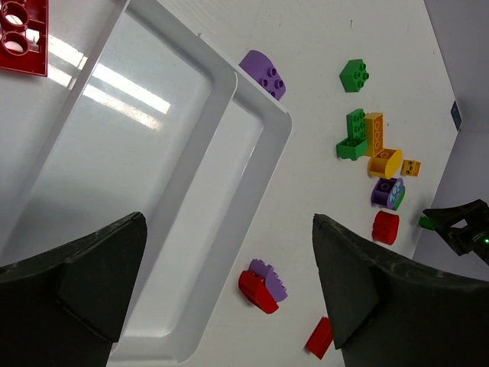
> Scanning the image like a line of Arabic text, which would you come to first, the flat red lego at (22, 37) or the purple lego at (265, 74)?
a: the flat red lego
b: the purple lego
b
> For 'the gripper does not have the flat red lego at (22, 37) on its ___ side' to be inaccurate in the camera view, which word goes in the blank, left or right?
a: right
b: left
b
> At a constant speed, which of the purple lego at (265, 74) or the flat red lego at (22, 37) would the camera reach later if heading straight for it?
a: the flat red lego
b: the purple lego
b
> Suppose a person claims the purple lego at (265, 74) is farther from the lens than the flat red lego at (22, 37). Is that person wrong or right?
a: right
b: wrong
a
